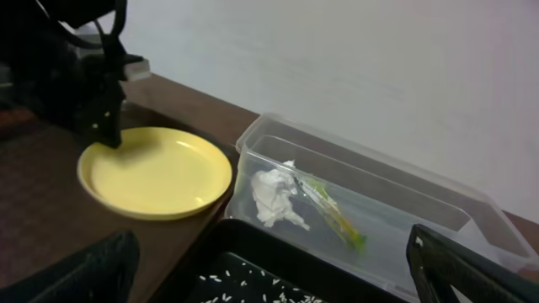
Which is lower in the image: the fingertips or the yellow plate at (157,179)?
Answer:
the fingertips
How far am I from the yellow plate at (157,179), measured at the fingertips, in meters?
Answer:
0.295 meters
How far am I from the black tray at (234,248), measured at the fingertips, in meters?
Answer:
0.210 meters
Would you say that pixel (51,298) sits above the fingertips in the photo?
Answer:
no
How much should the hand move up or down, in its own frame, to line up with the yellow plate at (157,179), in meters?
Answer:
down by 0.110 meters
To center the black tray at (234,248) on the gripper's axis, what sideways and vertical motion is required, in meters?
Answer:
left by 0.035 meters, down by 0.144 meters
